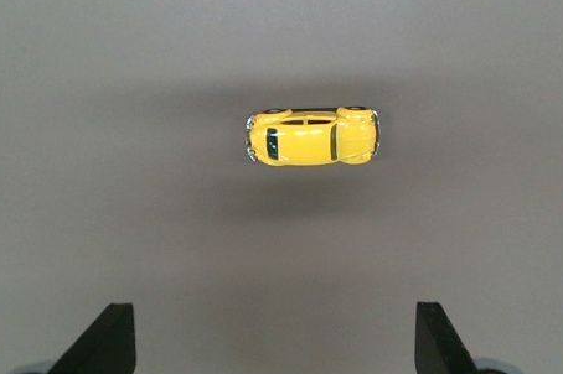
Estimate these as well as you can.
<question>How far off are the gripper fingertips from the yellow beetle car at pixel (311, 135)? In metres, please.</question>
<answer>0.226 metres</answer>
